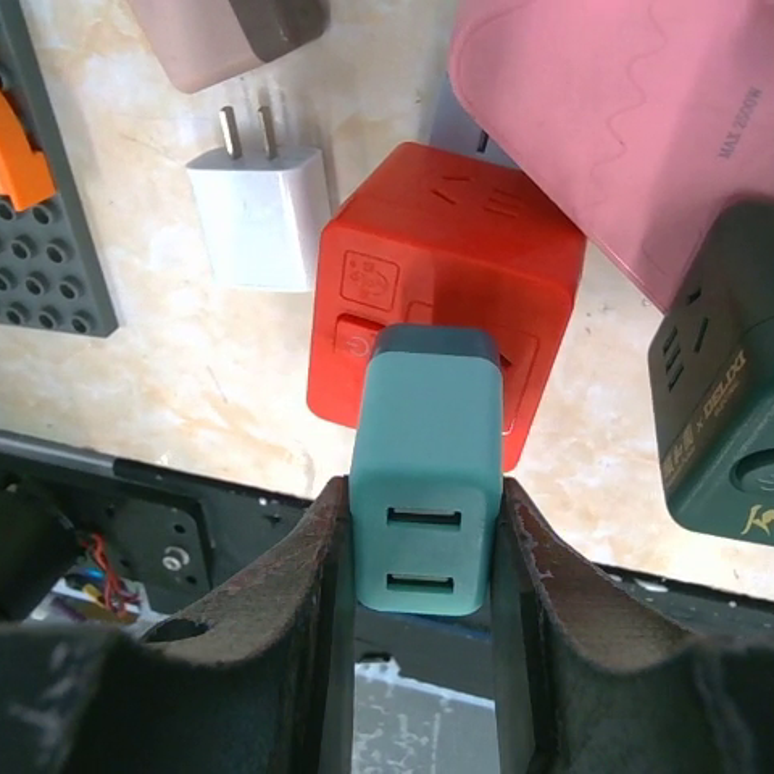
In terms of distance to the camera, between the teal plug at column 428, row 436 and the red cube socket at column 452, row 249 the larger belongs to the red cube socket.
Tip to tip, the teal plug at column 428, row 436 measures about 0.05 m.
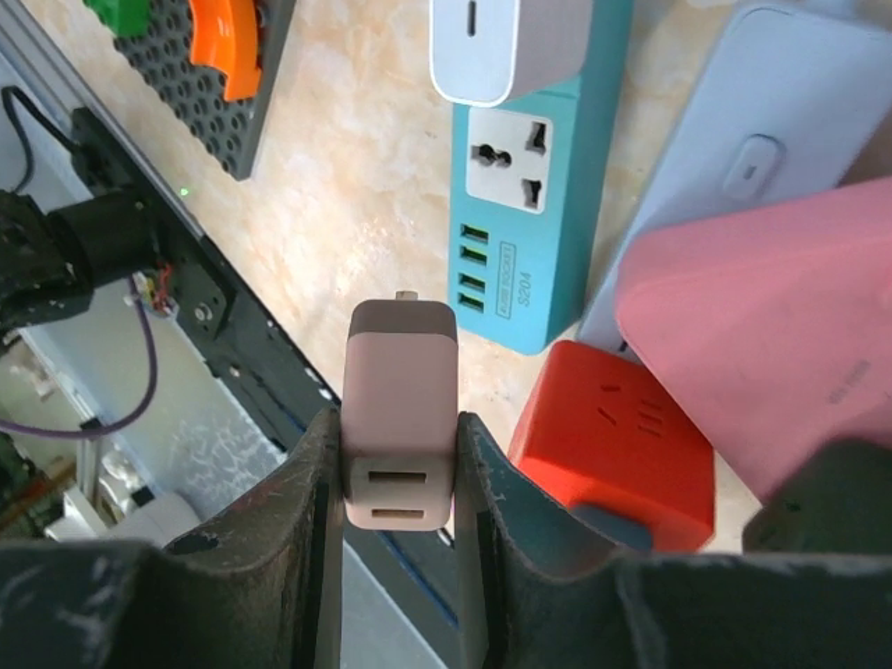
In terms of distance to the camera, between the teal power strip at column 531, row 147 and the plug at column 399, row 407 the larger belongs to the teal power strip.
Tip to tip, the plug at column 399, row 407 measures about 0.06 m.
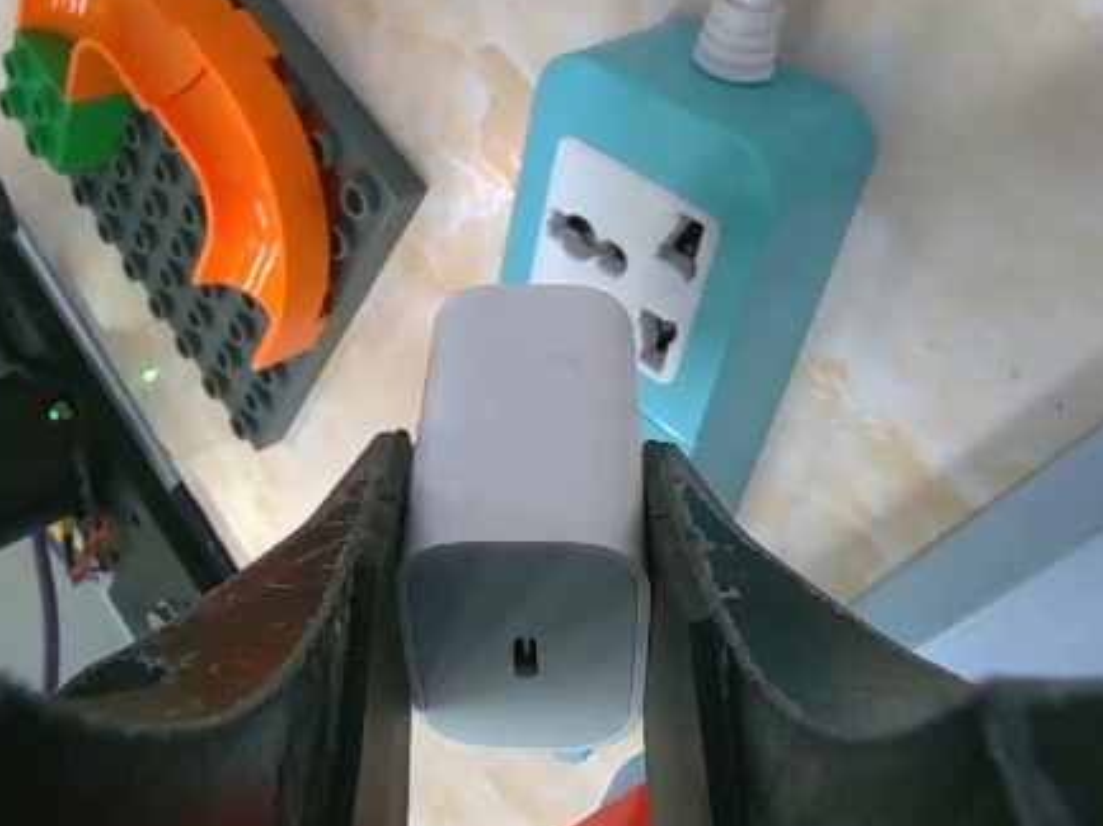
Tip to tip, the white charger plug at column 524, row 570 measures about 0.06 m.
